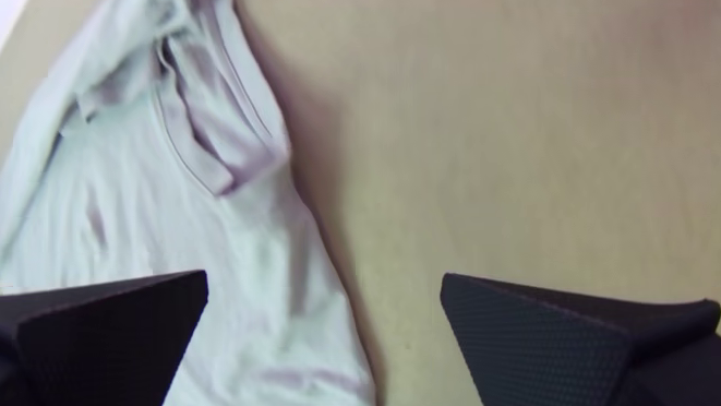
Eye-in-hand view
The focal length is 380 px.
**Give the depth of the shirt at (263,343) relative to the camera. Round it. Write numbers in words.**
twenty-three centimetres

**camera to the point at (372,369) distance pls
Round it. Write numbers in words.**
twenty-one centimetres

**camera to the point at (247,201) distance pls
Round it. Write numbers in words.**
twenty-two centimetres

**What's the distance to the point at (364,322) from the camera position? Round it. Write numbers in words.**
twenty-one centimetres

